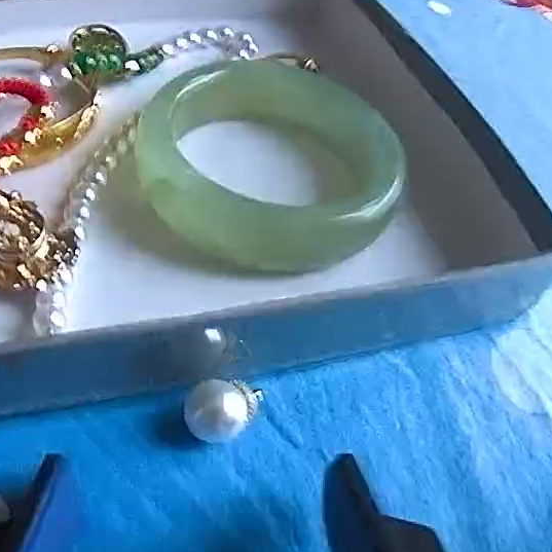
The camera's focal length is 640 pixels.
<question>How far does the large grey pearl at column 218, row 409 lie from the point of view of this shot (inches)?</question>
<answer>5.2 inches</answer>
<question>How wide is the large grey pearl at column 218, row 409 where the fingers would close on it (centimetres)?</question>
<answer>1.4 centimetres</answer>
